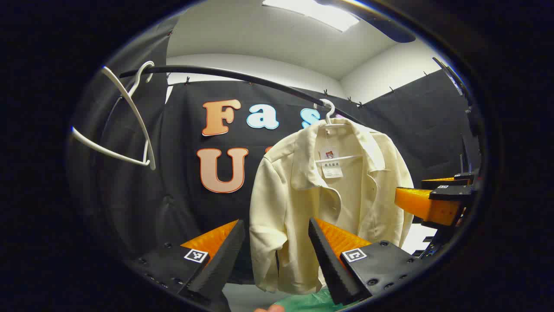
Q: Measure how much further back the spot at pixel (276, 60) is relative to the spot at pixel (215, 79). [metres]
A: 0.699 metres
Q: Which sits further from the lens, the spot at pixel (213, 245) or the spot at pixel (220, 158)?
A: The spot at pixel (220, 158)
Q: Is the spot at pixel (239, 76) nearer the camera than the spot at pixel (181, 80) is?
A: Yes
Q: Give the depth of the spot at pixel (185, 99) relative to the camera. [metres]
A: 0.813 metres
